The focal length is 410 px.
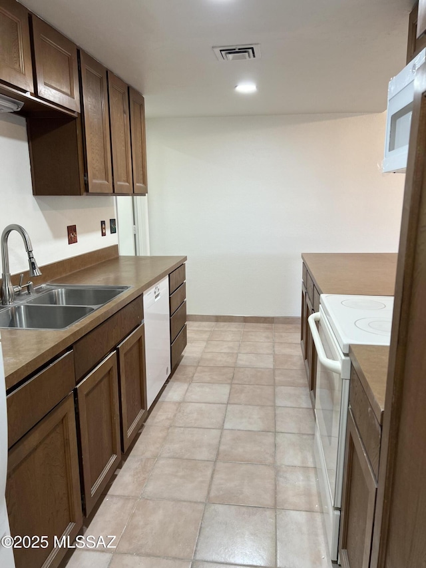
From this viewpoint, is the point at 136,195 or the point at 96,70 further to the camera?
the point at 136,195

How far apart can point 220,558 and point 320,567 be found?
39 cm

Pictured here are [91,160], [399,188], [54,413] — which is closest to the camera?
[54,413]

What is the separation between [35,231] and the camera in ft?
7.88

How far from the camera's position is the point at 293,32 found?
6.84 ft

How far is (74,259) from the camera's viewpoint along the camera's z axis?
9.32ft

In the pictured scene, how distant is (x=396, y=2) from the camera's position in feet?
5.83

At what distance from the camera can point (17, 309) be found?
77.7 inches

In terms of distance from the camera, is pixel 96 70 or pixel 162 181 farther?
pixel 162 181

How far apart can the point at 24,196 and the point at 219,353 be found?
7.27 ft

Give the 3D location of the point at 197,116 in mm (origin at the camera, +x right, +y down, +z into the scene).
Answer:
(-163, -1741, 4316)

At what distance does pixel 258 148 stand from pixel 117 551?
3763 mm

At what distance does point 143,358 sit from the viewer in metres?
2.46

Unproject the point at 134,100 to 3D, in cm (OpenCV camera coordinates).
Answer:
(-60, -141, 317)

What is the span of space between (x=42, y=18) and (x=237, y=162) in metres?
2.71

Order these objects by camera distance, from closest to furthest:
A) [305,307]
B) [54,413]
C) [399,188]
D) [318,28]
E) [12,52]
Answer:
[54,413]
[12,52]
[318,28]
[305,307]
[399,188]

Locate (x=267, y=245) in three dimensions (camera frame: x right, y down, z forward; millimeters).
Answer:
(595, -423, 4543)

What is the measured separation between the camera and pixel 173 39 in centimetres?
216

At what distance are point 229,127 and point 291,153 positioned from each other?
0.71 meters

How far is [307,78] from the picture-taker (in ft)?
9.59

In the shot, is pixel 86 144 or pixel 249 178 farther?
pixel 249 178

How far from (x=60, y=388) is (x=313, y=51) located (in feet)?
7.26

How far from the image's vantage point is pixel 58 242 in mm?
2652
